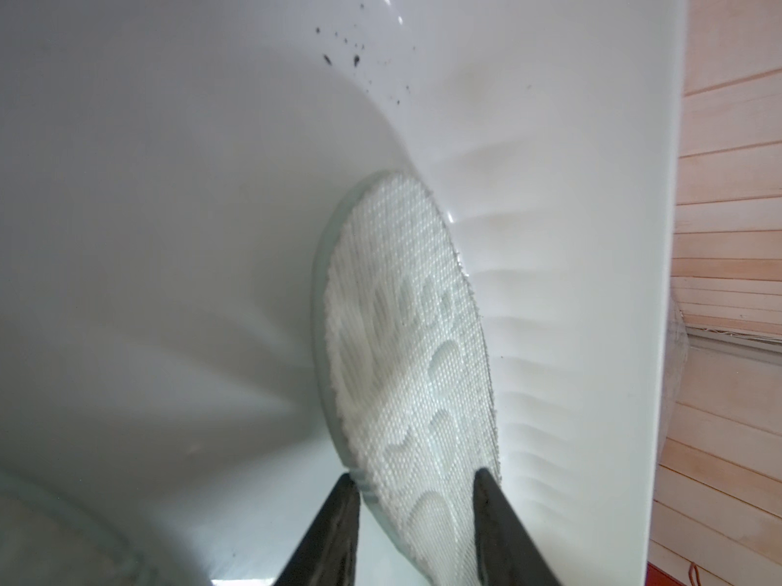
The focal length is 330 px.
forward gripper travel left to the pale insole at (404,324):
0.034 m
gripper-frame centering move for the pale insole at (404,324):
left: 0.005 m / up: 0.030 m
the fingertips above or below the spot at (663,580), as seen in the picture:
above
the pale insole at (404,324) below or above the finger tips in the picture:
above
